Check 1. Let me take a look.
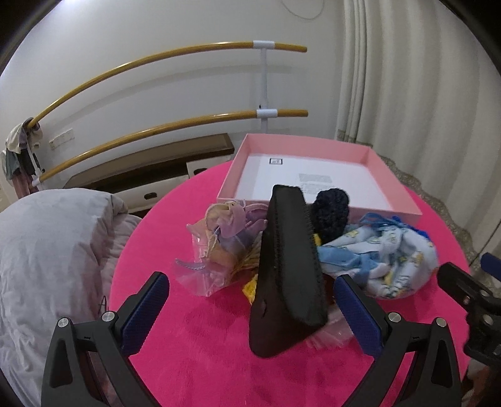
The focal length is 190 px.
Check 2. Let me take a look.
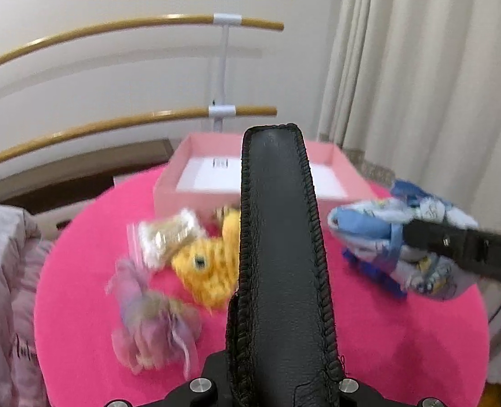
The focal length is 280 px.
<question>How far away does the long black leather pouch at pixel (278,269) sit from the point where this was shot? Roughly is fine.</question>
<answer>About 92 mm</answer>
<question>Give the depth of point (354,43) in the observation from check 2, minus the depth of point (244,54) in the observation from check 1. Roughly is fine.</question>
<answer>316 mm</answer>
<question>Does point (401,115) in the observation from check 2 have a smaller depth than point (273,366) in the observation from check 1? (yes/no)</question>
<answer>No</answer>
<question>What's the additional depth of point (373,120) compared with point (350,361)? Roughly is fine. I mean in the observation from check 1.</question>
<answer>About 1018 mm</answer>
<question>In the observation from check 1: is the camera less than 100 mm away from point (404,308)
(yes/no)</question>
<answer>No</answer>
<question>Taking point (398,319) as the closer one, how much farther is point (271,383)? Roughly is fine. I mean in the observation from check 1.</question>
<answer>About 85 mm</answer>
